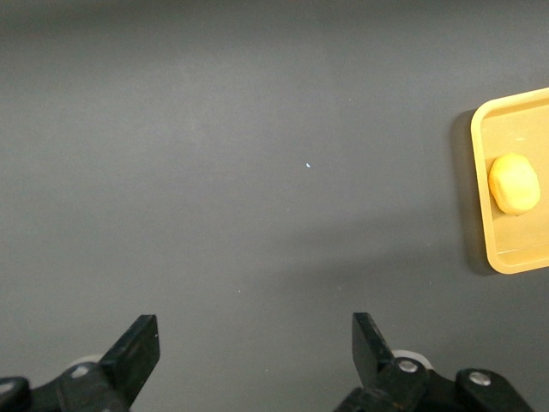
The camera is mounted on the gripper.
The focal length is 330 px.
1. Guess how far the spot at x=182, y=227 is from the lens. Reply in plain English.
The camera is 0.515 m from the spot at x=182, y=227.
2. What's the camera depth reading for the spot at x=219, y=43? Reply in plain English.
Depth: 0.479 m.
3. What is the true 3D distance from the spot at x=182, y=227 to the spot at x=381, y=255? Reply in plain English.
roughly 0.316 m
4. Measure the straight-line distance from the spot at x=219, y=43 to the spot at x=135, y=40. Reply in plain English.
About 0.120 m, straight-line.
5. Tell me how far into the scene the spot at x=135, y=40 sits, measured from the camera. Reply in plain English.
I'd estimate 0.477 m.
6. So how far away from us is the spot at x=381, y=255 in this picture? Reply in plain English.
Around 0.527 m.
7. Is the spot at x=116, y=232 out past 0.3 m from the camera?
yes
